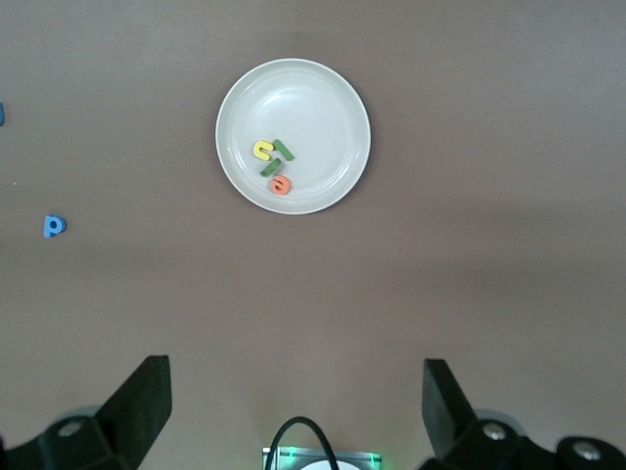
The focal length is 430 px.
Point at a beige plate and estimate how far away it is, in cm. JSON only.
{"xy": [316, 99], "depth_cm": 55.7}
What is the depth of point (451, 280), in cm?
62.0
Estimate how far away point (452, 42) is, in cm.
54.2
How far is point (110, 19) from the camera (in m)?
0.543
